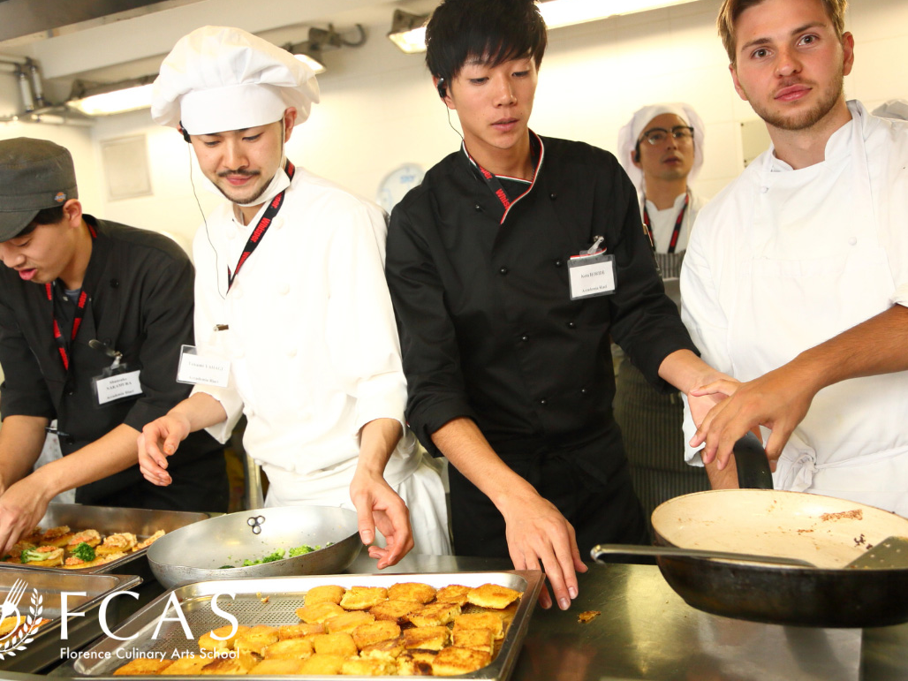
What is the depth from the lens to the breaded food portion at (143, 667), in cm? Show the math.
Opposite edges: (113, 674), (173, 660)
True span across the view ~ 7.8 cm
Span in pixels = sqrt((173 - 113)**2 + (674 - 660)**2) = 62 px
Focal length ~ 800 px
Distance = focal length * true span / span in pixels = 800 * 7.8 / 62 = 100.6 cm
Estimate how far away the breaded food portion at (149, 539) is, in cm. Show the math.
Opposite edges: (133, 551), (164, 530)
True span across the view ~ 8.2 cm
Span in pixels = sqrt((164 - 133)**2 + (551 - 530)**2) = 37 px
Distance = focal length * true span / span in pixels = 800 * 8.2 / 37 = 177.3 cm
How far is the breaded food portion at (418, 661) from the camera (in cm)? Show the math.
Opposite edges: (396, 662), (432, 663)
True span across the view ~ 4.3 cm
Span in pixels = sqrt((432 - 396)**2 + (663 - 662)**2) = 36 px
Distance = focal length * true span / span in pixels = 800 * 4.3 / 36 = 95.6 cm
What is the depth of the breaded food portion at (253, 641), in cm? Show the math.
Opposite edges: (235, 640), (278, 640)
True span across the view ~ 5.6 cm
Span in pixels = 278 - 235 = 43 px
Distance = focal length * true span / span in pixels = 800 * 5.6 / 43 = 104.2 cm
